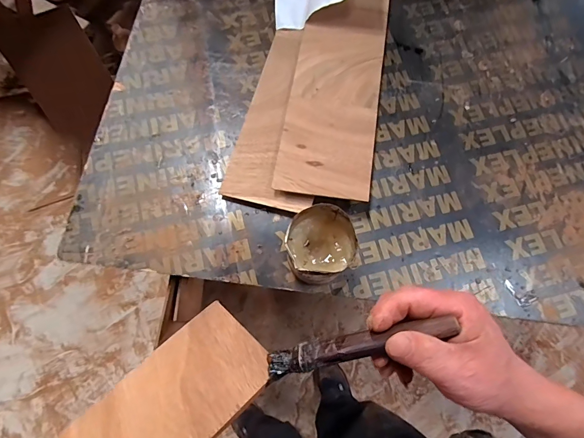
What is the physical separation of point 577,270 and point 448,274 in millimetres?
193

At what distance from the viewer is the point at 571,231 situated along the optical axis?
1.639 feet

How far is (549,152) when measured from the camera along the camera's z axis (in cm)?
53.7

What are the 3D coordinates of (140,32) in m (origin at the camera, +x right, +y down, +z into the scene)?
(-0.266, -0.327, 0.613)

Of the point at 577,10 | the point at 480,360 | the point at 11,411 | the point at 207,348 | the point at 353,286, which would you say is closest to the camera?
the point at 480,360

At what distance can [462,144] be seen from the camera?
548mm

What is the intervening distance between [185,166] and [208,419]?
37.8 centimetres

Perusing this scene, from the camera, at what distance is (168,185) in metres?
0.53

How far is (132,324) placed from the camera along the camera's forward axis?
1.22 metres

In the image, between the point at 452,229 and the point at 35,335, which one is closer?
the point at 452,229

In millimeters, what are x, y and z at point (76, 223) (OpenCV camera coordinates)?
(-316, 7, 518)

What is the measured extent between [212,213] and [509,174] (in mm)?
469

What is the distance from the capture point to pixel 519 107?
56.3 centimetres

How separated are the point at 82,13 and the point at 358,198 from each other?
1.48 m

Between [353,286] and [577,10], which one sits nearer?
[353,286]

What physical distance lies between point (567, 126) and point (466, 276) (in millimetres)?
316

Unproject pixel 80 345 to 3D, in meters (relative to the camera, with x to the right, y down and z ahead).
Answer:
(-0.723, 0.434, 1.203)

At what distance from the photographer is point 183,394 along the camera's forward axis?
293 millimetres

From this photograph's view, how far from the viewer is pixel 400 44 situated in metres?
0.60

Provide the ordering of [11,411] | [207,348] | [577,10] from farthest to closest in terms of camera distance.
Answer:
1. [11,411]
2. [577,10]
3. [207,348]

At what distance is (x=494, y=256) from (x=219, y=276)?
1.334ft

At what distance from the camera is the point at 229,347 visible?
0.32 meters

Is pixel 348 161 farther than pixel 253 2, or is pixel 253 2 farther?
pixel 253 2
